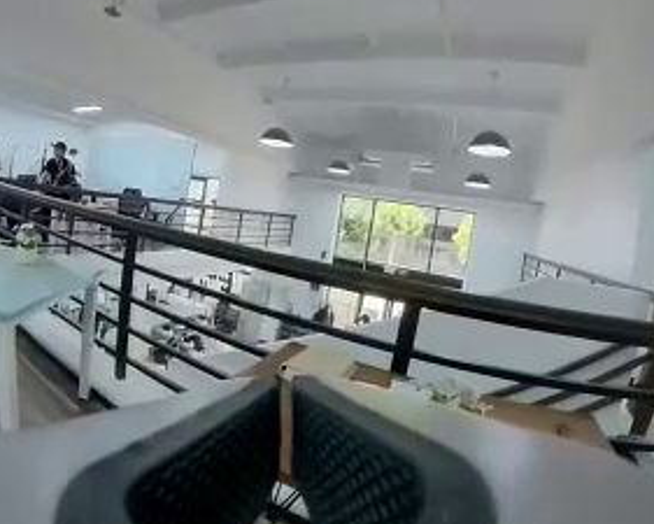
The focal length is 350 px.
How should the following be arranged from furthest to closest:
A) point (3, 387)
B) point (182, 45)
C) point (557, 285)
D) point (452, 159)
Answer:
point (452, 159) > point (182, 45) > point (557, 285) > point (3, 387)

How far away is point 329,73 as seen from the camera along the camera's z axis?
506.8 cm

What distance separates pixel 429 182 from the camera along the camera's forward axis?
6.042m

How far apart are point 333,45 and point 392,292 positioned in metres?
4.530

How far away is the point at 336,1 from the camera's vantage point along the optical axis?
3376mm

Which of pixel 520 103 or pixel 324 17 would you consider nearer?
pixel 324 17

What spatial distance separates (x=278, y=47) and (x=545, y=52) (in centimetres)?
374.4

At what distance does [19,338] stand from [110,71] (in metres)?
3.634

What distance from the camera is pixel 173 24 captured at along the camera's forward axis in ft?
12.809

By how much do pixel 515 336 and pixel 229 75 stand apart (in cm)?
537.8

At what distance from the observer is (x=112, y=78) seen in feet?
12.252

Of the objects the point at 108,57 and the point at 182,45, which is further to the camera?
the point at 182,45

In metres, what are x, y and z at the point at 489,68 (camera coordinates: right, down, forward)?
(2.293, -2.548, 4.163)

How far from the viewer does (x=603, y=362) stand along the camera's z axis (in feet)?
7.010

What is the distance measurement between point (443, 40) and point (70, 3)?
15.972 ft

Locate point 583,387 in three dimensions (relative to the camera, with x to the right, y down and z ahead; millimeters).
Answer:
(811, 421, 1002)

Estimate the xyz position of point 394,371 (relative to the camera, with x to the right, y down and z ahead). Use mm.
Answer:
(227, 369, 1189)

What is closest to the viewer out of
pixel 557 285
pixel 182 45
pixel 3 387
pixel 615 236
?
pixel 3 387

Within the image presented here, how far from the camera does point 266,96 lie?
5.712 metres

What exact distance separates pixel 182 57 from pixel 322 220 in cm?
368.0

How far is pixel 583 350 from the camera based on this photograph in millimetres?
2225

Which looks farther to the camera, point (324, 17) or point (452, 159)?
point (452, 159)

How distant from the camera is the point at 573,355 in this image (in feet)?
7.361
